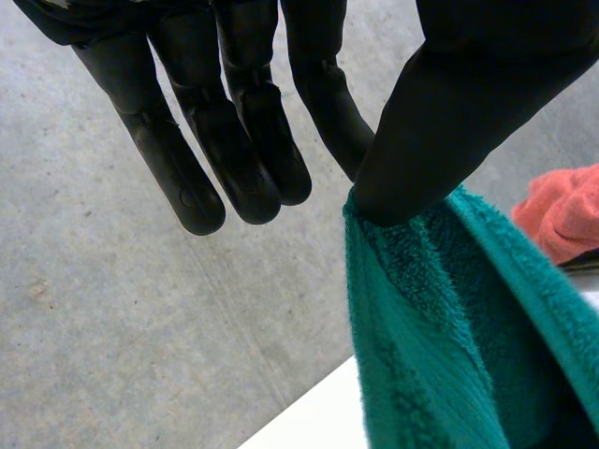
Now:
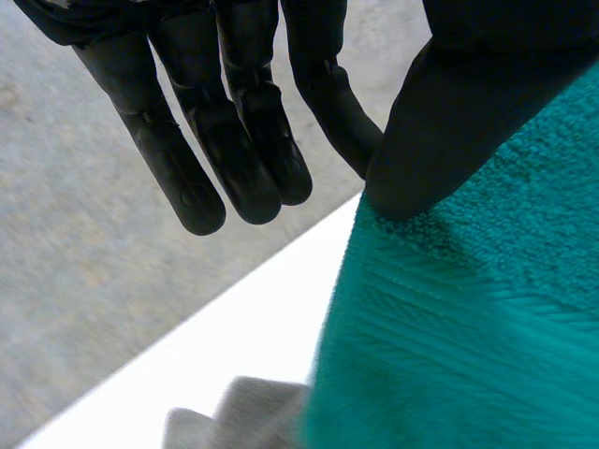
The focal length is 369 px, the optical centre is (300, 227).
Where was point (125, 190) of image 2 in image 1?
[125, 366]
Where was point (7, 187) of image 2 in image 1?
[18, 369]
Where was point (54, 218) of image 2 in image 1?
[55, 397]
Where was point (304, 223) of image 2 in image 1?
[295, 390]
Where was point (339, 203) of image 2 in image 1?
[330, 368]
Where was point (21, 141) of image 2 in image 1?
[41, 326]
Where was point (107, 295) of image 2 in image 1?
out of view
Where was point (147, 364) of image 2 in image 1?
out of view
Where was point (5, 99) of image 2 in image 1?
[35, 292]
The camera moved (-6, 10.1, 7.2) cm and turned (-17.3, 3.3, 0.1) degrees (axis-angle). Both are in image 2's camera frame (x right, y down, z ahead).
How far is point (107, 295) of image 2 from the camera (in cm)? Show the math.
Match in image 1: out of view, so can't triangulate
Depth by eye ≈ 56.5 cm
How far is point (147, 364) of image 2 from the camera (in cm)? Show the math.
Match in image 1: out of view, so can't triangulate
Depth by eye ≈ 55.8 cm
